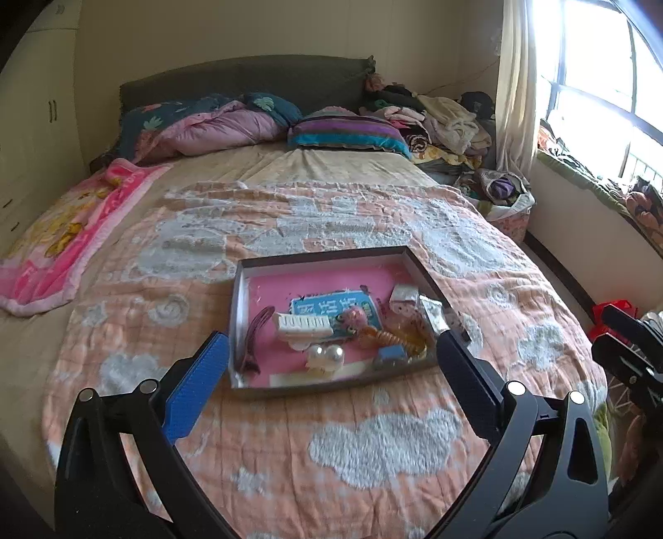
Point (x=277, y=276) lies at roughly 424 millimeters from the camera.
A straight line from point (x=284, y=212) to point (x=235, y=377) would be 432 millimeters long.
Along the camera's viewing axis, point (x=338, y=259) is 443 millimeters out.
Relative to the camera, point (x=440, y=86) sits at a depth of 1811 millimeters.
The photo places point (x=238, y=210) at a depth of 588 millimeters.
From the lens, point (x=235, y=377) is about 250 millimeters away.
